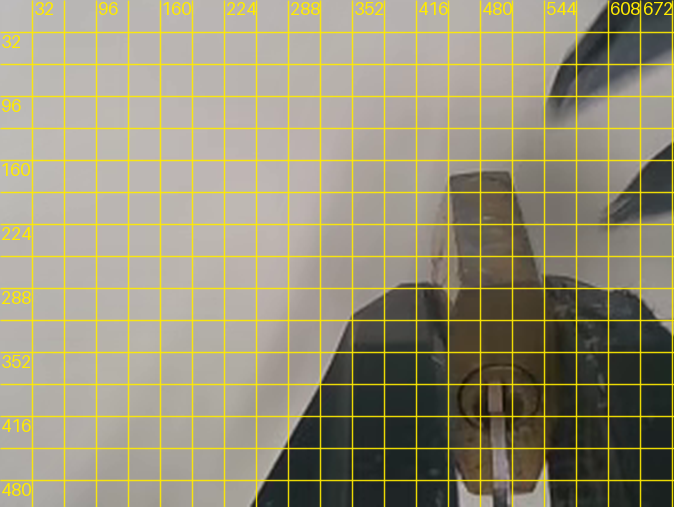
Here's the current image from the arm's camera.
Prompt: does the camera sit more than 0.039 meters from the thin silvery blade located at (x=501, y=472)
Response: Yes.

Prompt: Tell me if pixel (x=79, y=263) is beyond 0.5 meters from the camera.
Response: No.

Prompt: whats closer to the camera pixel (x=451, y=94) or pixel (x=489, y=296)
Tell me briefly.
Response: It's pixel (x=489, y=296).

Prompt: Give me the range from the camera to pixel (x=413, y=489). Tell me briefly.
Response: Close to 0.065 meters.

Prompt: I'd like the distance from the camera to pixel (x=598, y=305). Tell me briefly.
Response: Pixel (x=598, y=305) sits about 0.087 meters away.

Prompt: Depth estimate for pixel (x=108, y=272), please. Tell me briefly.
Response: It's 0.250 meters away.

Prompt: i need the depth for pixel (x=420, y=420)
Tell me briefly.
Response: 0.070 meters, roughly.

